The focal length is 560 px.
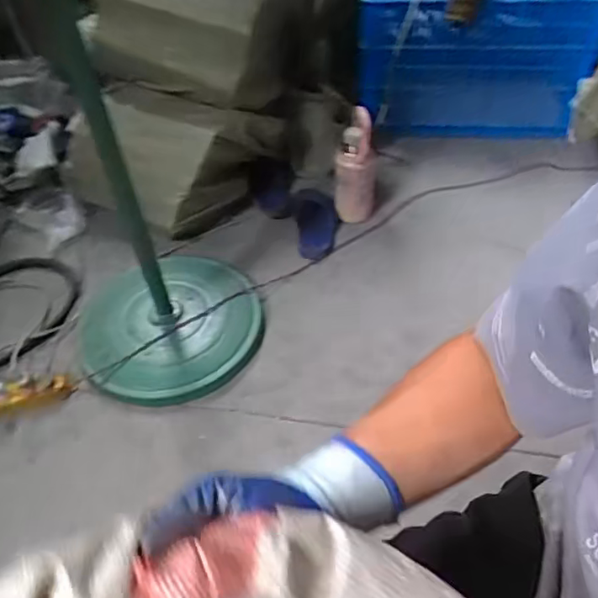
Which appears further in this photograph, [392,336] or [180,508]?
[392,336]

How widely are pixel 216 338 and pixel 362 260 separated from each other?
0.46 meters

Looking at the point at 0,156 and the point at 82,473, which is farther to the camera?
the point at 0,156

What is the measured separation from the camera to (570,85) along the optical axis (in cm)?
175.8

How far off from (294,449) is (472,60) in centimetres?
129.9

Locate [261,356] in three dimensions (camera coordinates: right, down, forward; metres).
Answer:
(-0.082, 0.124, 1.209)

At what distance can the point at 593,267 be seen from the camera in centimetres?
25.2

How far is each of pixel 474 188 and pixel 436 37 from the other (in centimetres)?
45.5

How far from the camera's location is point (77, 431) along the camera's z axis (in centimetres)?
111.3

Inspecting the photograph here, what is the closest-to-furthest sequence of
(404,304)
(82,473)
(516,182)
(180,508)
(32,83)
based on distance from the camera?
(180,508) → (82,473) → (404,304) → (516,182) → (32,83)

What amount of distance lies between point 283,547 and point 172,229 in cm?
126.8

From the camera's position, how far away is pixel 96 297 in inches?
53.18

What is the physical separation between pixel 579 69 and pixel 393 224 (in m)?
0.78

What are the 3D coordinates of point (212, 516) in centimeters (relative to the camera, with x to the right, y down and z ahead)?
(-5.1, 12.8, 32.6)

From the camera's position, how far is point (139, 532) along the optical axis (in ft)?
0.98

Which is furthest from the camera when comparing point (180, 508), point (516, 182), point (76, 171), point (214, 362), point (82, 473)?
point (516, 182)

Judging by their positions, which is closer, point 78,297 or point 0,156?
point 78,297

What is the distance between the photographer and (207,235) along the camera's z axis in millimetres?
1549

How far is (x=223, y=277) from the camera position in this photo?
135.7 centimetres

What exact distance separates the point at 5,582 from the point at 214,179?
1255mm

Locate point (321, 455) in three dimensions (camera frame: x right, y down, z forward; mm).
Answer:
(16, 111, 394)

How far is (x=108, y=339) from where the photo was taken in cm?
120.9

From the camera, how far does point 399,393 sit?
42.8 cm
